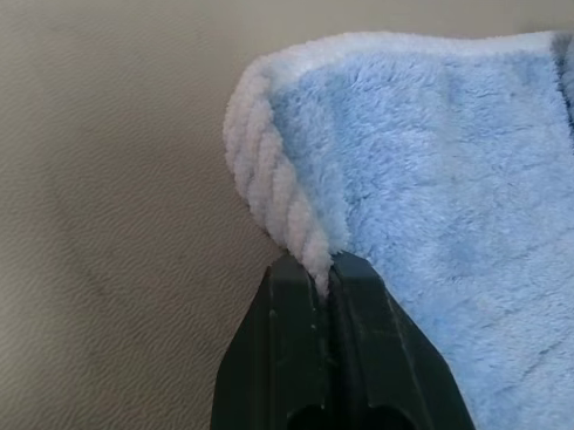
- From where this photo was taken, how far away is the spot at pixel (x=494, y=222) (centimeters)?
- 11.8 cm.
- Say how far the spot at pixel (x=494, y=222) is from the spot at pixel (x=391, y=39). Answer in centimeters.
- I'd say 5.3 cm.
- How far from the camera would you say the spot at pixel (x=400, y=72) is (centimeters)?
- It's 11.4 cm away.
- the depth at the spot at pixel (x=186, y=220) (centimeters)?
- 9.5 cm.
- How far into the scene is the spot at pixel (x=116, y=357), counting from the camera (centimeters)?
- Its depth is about 8.1 cm.
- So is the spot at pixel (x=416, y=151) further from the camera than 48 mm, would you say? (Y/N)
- Y
